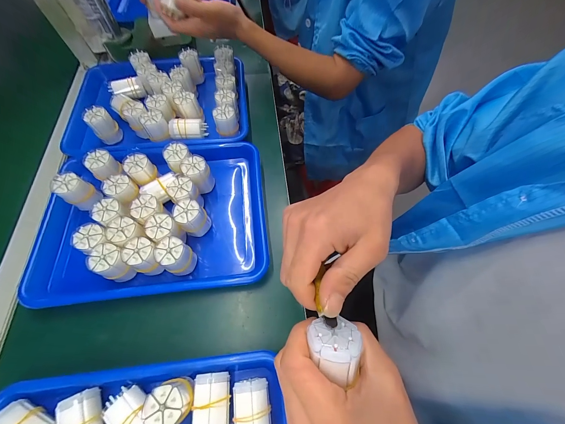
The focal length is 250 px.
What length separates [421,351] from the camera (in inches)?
13.15

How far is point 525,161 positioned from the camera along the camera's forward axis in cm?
21.4

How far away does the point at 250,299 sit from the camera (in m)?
0.35

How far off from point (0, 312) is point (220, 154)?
37.9 centimetres

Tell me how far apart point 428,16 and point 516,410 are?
556 mm

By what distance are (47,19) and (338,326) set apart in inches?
30.38

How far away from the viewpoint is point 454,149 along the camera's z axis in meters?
0.30

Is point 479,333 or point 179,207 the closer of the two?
point 479,333

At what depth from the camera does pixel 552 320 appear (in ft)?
0.62

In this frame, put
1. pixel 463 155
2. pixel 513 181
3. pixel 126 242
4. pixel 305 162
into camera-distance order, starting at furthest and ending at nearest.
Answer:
pixel 305 162
pixel 126 242
pixel 463 155
pixel 513 181

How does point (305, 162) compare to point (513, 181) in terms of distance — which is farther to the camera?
point (305, 162)

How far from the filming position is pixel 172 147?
393 mm

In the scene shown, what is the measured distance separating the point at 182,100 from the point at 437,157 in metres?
0.42

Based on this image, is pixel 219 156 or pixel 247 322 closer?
pixel 247 322

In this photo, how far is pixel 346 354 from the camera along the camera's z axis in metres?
0.16

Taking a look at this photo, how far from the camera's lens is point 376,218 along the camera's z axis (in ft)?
0.63

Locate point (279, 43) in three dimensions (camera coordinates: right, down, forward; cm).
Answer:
(-0.6, -31.1, 45.9)

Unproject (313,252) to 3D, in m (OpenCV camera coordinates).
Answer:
(0.022, 0.030, 0.180)

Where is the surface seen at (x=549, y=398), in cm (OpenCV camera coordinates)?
(19.3, 13.5, 18.0)

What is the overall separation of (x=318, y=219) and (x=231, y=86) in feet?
1.26

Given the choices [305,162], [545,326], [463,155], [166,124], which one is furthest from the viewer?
[305,162]

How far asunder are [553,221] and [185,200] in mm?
378

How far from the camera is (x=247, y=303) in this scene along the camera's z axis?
0.35 m
